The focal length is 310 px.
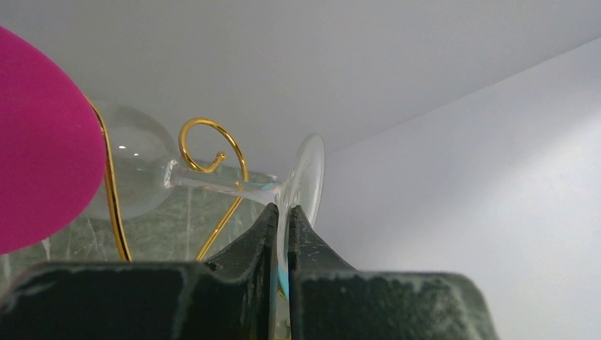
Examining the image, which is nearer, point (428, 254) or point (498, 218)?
point (498, 218)

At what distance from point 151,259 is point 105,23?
348mm

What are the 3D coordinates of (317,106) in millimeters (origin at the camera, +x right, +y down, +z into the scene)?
(35, -128, 623)

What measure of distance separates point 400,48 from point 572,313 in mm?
660

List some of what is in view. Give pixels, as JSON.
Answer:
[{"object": "wine glass rack", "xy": [242, 162]}, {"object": "clear wine glass", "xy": [308, 177]}]

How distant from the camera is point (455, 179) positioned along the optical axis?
0.77 metres

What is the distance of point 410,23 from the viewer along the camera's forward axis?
1.505ft

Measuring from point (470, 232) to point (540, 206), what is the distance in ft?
0.51

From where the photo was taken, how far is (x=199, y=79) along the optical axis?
44.6 cm

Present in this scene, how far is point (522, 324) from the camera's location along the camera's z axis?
67.4 cm

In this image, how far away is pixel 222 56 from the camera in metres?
0.42

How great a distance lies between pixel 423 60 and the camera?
0.57 meters

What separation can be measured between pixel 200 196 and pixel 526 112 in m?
0.77

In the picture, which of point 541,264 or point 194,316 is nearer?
point 194,316

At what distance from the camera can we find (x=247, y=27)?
1.246 ft

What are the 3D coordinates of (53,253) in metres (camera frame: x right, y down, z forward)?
(-0.311, 0.105, 0.381)

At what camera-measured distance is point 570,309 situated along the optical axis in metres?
0.64

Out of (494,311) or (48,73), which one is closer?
(48,73)
